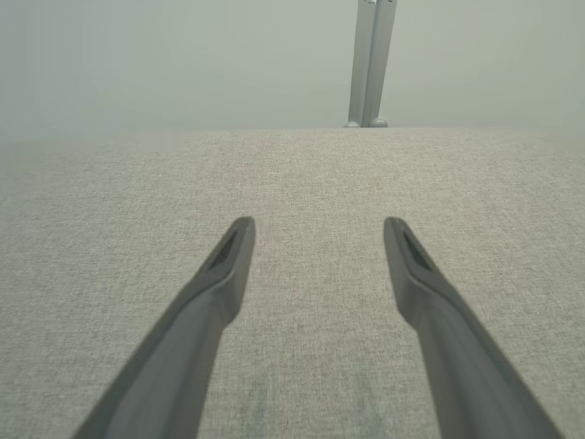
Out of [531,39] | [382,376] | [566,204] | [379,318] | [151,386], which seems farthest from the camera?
[531,39]

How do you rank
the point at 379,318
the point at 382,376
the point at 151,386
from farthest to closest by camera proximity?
the point at 379,318 → the point at 382,376 → the point at 151,386

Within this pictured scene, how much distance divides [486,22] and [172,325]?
76.5 cm

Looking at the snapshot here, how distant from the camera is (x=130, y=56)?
1.957 ft

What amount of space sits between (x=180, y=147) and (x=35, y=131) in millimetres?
553

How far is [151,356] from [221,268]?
26 mm

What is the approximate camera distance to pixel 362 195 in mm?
258

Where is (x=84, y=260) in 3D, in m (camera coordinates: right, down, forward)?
(-0.134, 0.026, 0.215)

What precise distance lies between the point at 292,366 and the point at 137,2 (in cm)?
64.2

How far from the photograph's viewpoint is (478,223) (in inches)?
9.04

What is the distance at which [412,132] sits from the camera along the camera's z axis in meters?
0.378

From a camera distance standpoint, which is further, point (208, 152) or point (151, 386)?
point (208, 152)

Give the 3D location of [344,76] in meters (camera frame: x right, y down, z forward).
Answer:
(0.106, -0.292, 0.634)

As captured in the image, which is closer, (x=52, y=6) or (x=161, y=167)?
(x=161, y=167)

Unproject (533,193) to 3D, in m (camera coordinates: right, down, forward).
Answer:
(0.205, -0.022, 0.258)

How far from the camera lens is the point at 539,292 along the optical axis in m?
0.183

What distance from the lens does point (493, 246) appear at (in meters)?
0.211

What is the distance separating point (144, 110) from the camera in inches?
26.08

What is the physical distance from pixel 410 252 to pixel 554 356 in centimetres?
13.8

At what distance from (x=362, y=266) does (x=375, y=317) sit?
36 millimetres

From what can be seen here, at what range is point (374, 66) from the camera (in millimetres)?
632

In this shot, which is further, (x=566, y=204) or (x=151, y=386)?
(x=566, y=204)

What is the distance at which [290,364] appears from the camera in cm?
16.0
